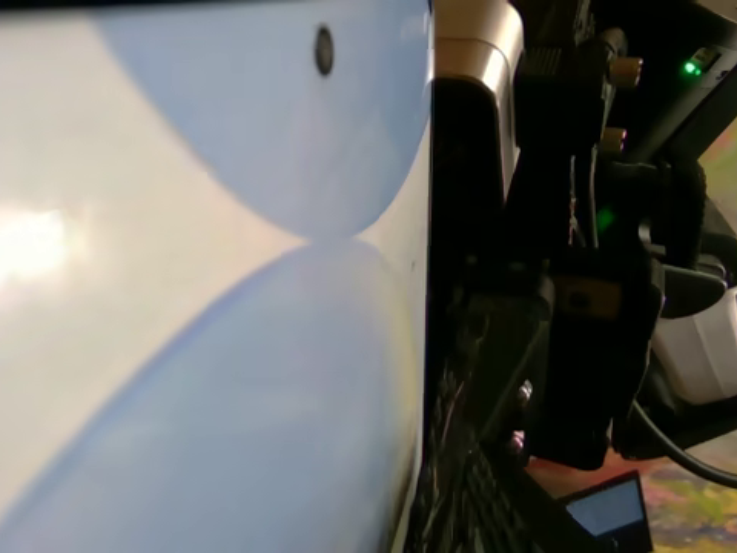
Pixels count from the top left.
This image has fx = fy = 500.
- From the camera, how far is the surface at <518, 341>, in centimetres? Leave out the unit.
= 11.2
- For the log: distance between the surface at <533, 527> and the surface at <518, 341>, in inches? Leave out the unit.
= 2.3
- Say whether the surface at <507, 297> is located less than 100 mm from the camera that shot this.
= No
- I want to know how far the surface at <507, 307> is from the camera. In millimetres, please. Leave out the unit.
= 119
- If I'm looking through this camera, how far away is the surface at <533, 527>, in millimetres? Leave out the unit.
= 59
